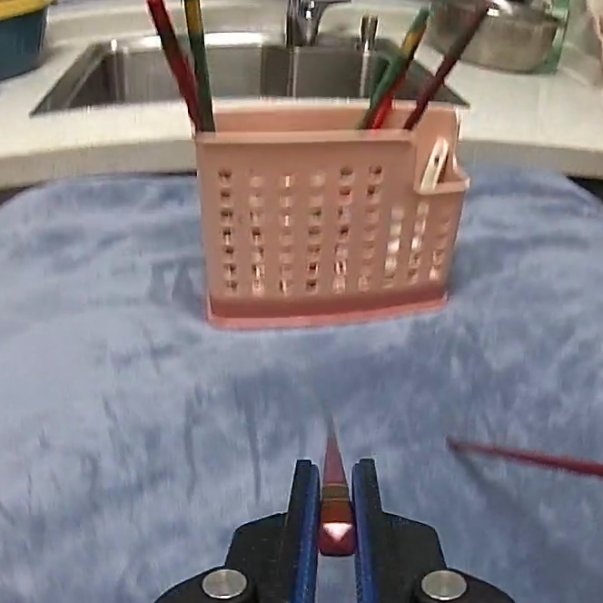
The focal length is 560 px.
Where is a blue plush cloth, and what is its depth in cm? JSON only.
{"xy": [73, 443], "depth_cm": 30.8}
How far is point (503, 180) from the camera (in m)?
0.610
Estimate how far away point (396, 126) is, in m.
0.390
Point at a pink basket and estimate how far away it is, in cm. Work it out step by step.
Pixel: (321, 225)
Edge pixels: (202, 218), (461, 208)
Span in the image = sqrt((461 - 202)^2 + (218 - 208)^2) = 259 px
True span ≈ 17.8 cm
Depth = focal length * true span / span in the image = 560 * 17.8 / 259 = 38.5 cm
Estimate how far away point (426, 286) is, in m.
0.418
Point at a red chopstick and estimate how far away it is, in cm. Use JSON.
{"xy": [179, 65], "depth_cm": 27.4}
